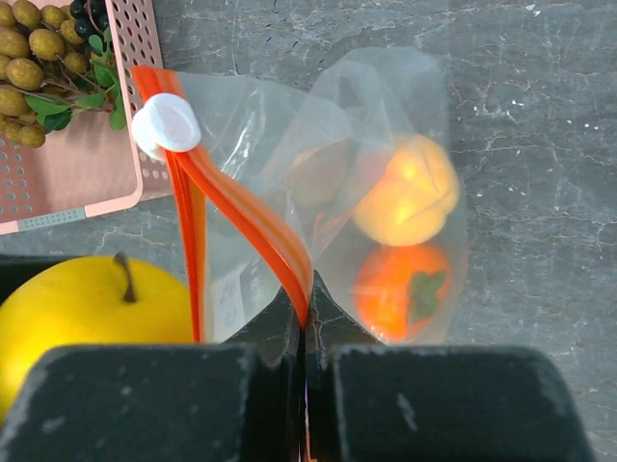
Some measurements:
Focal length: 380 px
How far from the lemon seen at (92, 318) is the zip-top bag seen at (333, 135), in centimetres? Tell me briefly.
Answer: It comes to 28.6 centimetres.
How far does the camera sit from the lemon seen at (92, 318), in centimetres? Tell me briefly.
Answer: 12.1 centimetres or so.
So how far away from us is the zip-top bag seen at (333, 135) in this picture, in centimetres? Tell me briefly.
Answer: Its depth is about 36.2 centimetres.
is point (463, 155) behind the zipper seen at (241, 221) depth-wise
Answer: Yes.
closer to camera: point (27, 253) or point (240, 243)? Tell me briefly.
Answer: That's point (240, 243).
